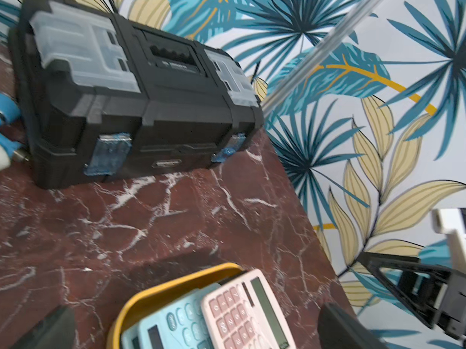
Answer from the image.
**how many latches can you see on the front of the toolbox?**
two latches

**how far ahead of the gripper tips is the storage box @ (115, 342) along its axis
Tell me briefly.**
Around 4.2 inches forward.

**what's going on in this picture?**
a toolbox and a yellow-rimmed container holding calculators sit on a marbled surface, with a leafy patterned backdrop beside them.

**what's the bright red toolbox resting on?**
the toolbox is actually black and grey, and it's on a dark reddish-brown marbled surface.

